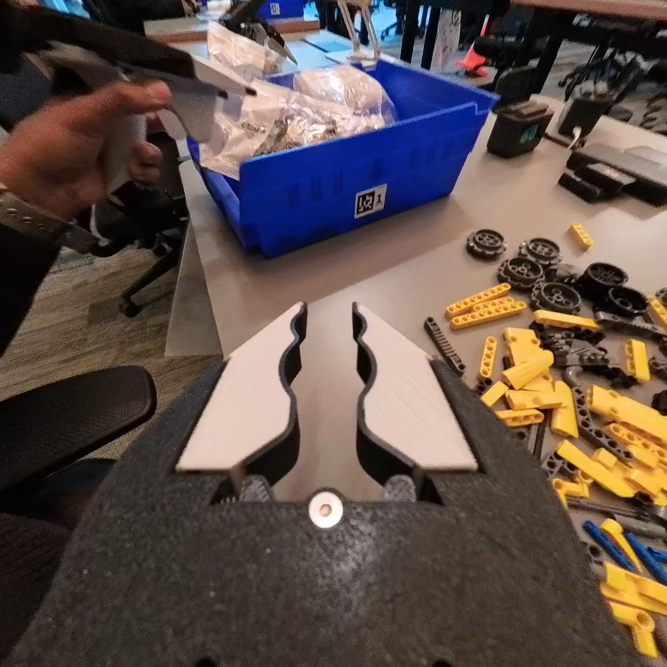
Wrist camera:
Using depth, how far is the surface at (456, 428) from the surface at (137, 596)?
2.7 in
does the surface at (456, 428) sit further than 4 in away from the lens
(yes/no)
no
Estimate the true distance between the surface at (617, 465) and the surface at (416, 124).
12.1 in
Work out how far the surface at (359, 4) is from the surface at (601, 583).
47.8 in
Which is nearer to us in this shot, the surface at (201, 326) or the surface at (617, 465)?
the surface at (617, 465)
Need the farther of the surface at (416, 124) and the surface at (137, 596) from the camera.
the surface at (416, 124)
